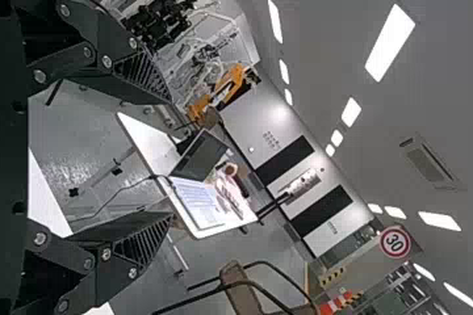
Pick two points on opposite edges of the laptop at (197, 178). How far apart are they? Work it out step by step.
Actual span ~ 35.1 cm
Opposite edges: (195, 223), (200, 131)
Span in the image = sqrt((200 - 195)**2 + (223 - 131)**2) = 92 px
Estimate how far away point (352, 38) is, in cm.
357.0
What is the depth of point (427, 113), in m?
3.180
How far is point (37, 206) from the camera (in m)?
0.428
